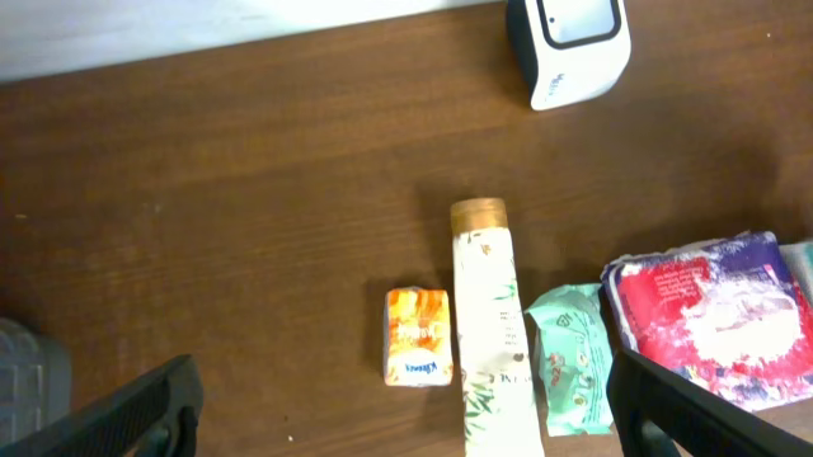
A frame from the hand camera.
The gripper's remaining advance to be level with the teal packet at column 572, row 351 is 16.9 centimetres.
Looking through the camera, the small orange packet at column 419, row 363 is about 33.2 centimetres away.
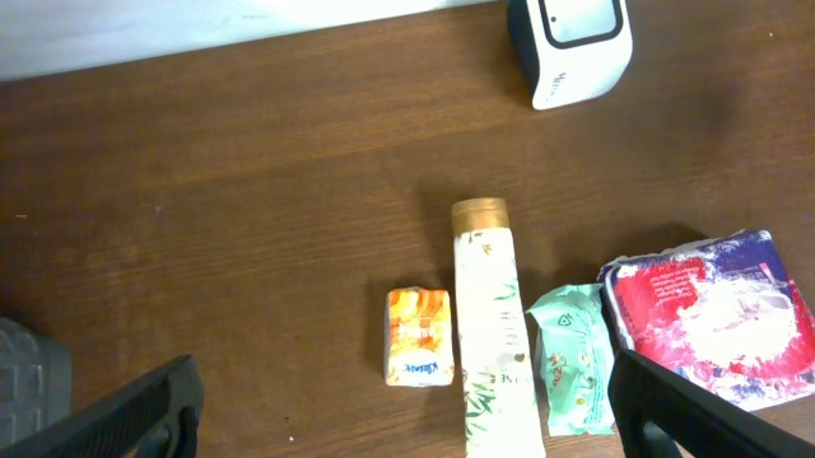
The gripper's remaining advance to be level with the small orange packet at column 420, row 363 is 18.2 centimetres.
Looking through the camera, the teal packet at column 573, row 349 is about 31.4 centimetres away.
